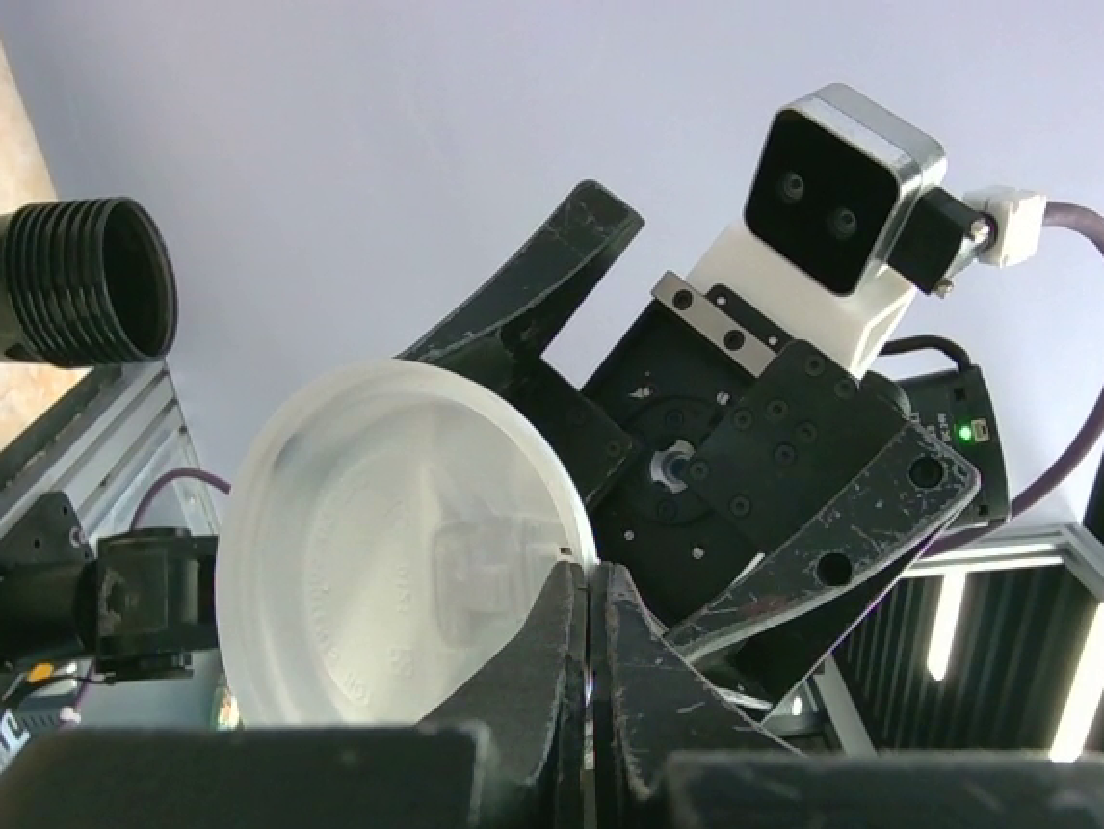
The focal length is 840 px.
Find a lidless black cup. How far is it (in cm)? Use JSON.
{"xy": [37, 284], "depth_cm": 41.4}
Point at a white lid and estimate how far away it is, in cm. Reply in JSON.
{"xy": [407, 511], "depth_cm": 16.9}
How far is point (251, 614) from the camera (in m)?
0.17
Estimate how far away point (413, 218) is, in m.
0.72
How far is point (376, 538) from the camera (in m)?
0.17
